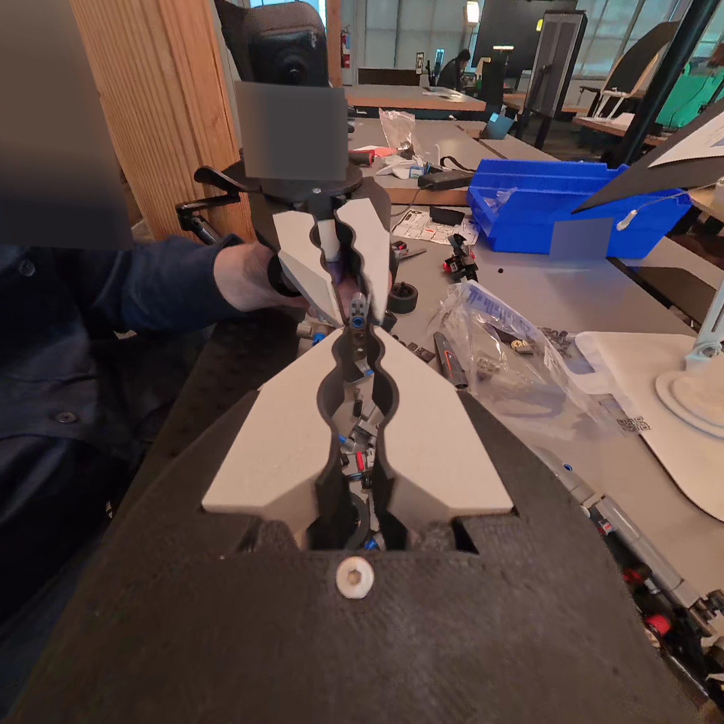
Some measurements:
between the point at (620, 294) and the point at (372, 83) which is further from camera
The point at (372, 83).
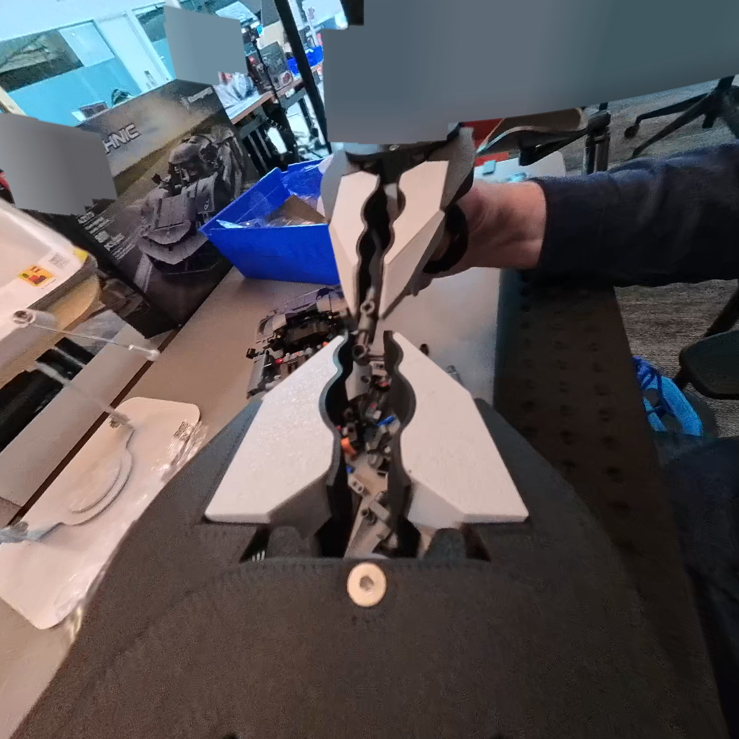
between the point at (738, 97) and the point at (481, 246) which is further from camera
The point at (738, 97).
